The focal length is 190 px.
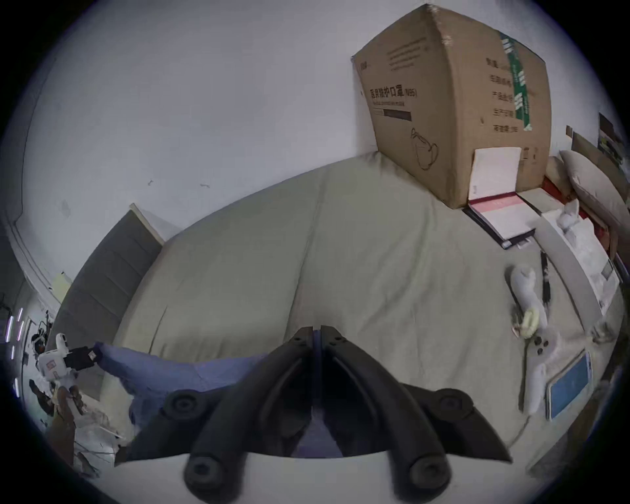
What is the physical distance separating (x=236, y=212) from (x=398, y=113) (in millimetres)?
784

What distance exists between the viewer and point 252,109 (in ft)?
2.15

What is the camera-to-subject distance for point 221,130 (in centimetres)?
69.6

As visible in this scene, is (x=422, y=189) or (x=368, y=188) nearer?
(x=422, y=189)

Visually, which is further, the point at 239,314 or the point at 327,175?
the point at 327,175

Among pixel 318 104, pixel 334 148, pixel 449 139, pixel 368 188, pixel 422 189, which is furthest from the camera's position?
pixel 334 148

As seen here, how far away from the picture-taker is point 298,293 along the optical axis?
365mm

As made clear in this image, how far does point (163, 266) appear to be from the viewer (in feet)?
2.46

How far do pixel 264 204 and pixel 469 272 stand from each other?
73.1cm

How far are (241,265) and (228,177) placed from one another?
2.040 feet

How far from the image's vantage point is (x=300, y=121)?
2.368 ft

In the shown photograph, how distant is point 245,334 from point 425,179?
0.63m

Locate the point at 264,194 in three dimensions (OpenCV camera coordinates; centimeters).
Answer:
(-23.9, -27.7, 84.4)

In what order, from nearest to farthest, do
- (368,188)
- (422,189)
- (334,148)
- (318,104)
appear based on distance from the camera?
(422,189), (368,188), (318,104), (334,148)

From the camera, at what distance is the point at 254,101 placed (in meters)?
0.63

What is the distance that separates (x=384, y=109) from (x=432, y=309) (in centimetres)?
70.0

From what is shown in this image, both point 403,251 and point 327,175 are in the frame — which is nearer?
point 403,251

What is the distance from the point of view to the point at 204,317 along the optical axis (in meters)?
0.40

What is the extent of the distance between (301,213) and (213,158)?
0.63 metres

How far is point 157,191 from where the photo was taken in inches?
32.82

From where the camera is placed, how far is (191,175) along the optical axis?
0.82 m

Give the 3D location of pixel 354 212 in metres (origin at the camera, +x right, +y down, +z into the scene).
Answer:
(0.109, -0.108, 0.495)

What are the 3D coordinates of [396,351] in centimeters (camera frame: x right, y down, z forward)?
(11.9, 14.4, 23.0)
